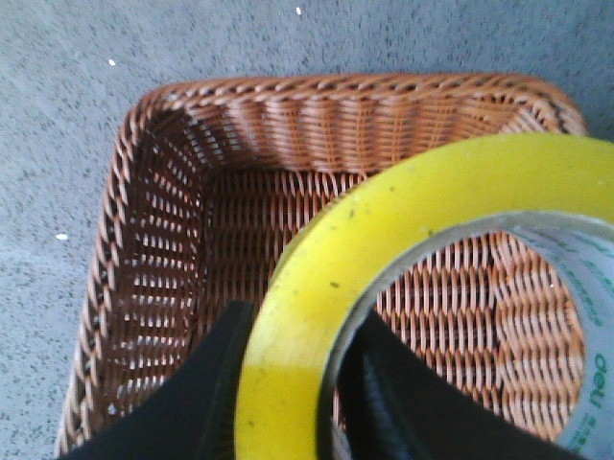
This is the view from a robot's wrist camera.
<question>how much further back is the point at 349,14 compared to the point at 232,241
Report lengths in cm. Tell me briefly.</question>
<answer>Just about 5.1 cm.</answer>
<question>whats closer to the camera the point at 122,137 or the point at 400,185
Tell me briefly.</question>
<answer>The point at 400,185, I think.</answer>
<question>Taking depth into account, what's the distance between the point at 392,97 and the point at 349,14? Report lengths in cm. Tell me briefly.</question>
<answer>Close to 12.0 cm.</answer>
